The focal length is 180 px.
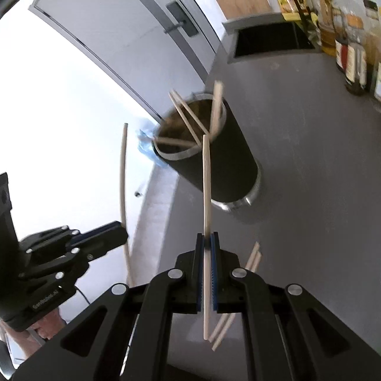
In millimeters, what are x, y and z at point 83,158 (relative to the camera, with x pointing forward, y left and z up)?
(1168, 806, 244)

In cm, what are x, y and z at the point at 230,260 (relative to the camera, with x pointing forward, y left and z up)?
(9.1, -2.1, -3.9)

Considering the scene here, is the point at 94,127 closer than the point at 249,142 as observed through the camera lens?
No

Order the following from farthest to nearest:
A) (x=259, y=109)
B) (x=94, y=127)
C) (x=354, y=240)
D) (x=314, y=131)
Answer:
(x=94, y=127)
(x=259, y=109)
(x=314, y=131)
(x=354, y=240)

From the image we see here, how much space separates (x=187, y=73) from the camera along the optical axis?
1.14 meters

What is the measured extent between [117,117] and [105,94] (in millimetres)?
243

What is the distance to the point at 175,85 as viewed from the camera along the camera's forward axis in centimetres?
127.6

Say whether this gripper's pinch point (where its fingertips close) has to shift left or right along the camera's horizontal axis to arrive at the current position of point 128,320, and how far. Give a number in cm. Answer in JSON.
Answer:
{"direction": "left", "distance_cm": 4.0}

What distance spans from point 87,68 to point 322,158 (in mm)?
1630

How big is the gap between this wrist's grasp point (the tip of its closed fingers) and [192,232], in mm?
212

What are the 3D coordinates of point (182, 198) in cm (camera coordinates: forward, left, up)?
(38.0, 1.8, -1.6)

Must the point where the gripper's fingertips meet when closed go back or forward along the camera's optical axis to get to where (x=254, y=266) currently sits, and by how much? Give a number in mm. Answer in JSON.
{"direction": "forward", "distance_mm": 120}

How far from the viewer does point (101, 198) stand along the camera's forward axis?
1319mm

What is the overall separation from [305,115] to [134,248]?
1.67 metres

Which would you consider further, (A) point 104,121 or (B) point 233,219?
(A) point 104,121

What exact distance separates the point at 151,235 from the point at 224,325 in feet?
4.55

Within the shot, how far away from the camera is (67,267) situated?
9.8 cm

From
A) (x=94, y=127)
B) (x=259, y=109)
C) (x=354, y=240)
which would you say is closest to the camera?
(x=354, y=240)

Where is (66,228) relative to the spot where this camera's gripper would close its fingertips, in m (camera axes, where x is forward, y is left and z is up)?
(0.027, 0.145, 0.000)

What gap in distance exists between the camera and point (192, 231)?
13.24 inches

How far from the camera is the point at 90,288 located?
1.13 meters

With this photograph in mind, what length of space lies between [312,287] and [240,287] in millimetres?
218

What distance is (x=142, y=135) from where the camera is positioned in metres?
1.47

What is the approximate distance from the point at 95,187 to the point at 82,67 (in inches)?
39.67

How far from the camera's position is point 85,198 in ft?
3.93

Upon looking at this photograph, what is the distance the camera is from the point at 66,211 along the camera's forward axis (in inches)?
42.00
